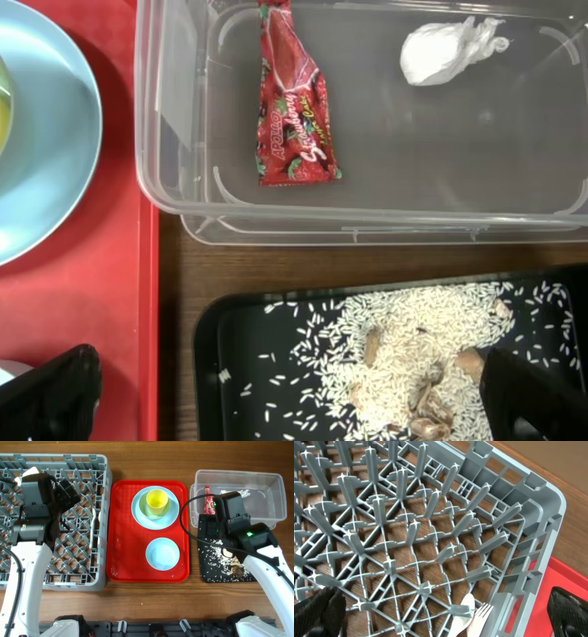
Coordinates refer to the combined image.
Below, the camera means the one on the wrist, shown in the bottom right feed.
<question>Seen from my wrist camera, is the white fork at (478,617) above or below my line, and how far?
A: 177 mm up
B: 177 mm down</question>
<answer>B</answer>
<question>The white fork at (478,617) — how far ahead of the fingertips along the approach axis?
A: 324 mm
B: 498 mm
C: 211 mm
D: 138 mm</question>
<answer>D</answer>
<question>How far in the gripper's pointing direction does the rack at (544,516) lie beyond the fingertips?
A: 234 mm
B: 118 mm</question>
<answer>A</answer>
